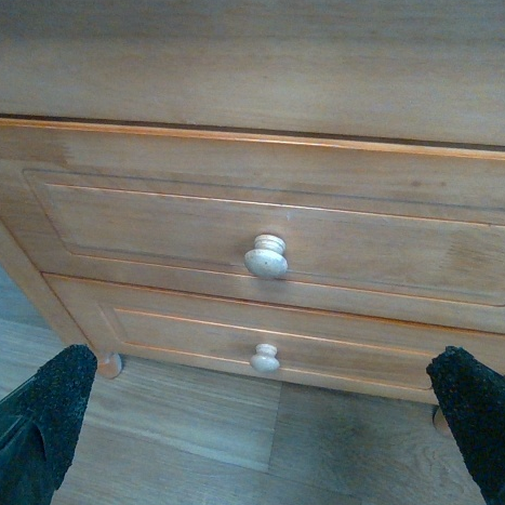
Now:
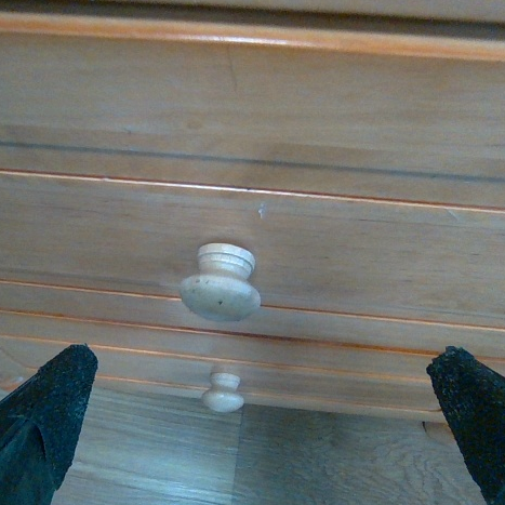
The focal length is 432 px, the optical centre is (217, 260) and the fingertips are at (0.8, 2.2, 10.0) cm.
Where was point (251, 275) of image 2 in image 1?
[283, 253]
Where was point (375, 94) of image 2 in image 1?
[333, 162]
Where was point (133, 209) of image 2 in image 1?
[222, 214]
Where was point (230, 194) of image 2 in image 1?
[272, 207]
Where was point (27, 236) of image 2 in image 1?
[161, 230]
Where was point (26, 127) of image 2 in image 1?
[180, 173]
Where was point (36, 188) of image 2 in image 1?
[175, 203]
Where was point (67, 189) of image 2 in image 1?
[191, 204]
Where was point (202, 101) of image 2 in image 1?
[261, 164]
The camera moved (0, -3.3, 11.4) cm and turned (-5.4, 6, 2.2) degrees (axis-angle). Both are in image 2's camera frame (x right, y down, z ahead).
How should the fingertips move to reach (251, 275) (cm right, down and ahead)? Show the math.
In image 1: (283, 253)
Lens distortion: small
With the camera's turn undone = (283, 253) rotated by (5.4, -6, -2.2) degrees = (236, 211)
Parallax in y = 211 - 275 = -64 px
Pixels from centre = 211 - 260 = -49 px
Depth = (focal length * move down - pixels from centre * move ahead) / parallax = (432 * (-3.3) - (-49) * 11.4) / (-64) = (-1425.6 - (-558.6)) / (-64) = -867 / (-64) = 13.5 cm
Right of the camera = (x - centre x) * depth / focal length = (251 - 217) * 13.5 / 432 = 1.1 cm
Down from the camera = (y - centre y) * depth / focal length = (275 - 260) * 13.5 / 432 = 0.5 cm
From the fingertips = (right, down, depth) - fingertips = (1.1, 0.5, 13.5) - (0.8, 2.2, 10.0) = (0.3, -1.7, 3.5) cm
Is that point where the fingertips would close? no
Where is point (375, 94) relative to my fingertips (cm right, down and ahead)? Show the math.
In image 1: (333, 162)
Lens distortion: small
With the camera's turn undone = (333, 162) rotated by (5.4, -6, -2.2) degrees = (283, 117)
Parallax in x = 283 - 375 = -92 px
Pixels from centre = 283 - 217 = 66 px
Depth = (focal length * move right - pixels from centre * move ahead) / parallax = (432 * 0 - 66 * 11.4) / (-92) = (0 - 752.4) / (-92) = -752.4 / (-92) = 8.2 cm
Right of the camera = (x - centre x) * depth / focal length = (375 - 217) * 8.2 / 432 = 3.0 cm
Down from the camera = (y - centre y) * depth / focal length = (94 - 260) * 8.2 / 432 = -3.2 cm
From the fingertips = (right, down, depth) - fingertips = (3.0, -3.2, 8.2) - (0.8, 2.2, 10.0) = (2.2, -5.4, -1.8) cm
Is that point where the fingertips would close? no
